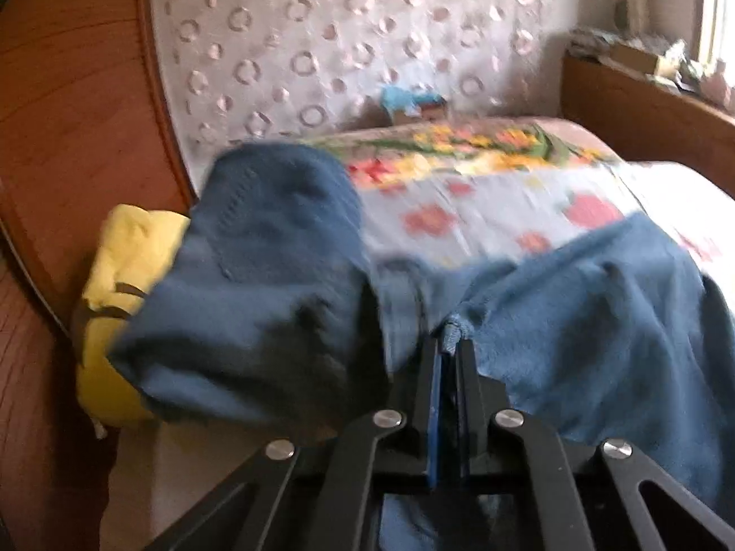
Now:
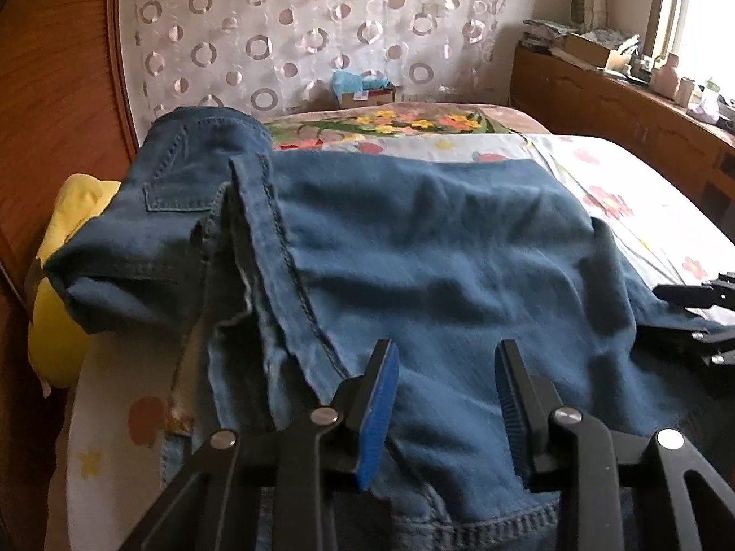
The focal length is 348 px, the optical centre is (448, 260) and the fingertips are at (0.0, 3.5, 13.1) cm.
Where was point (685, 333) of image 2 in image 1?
out of view
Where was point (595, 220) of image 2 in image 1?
[705, 278]
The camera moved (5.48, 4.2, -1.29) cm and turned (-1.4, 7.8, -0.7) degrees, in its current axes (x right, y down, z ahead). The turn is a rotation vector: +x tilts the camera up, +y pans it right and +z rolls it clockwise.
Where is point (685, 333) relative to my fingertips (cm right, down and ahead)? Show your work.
In image 1: out of view, so can't triangulate
Depth by eye ≈ 17.2 cm
Right of the camera ≈ 14.4 cm
Down from the camera ≈ 4.4 cm
Offset = (right, down, depth) − fingertips = (14.4, 4.4, 17.2) − (0.0, 3.5, 13.1) = (14.4, 0.9, 4.1) cm
Between the fingers? no
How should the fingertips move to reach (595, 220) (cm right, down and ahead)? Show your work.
In image 1: (705, 278)
Lens distortion: too large to triangulate
Depth by eye ≈ 26.4 cm
Right of the camera ≈ 12.0 cm
Down from the camera ≈ -3.3 cm
Offset = (right, down, depth) − fingertips = (12.0, -3.3, 26.4) − (0.0, 3.5, 13.1) = (12.0, -6.8, 13.3) cm
Between the fingers? no
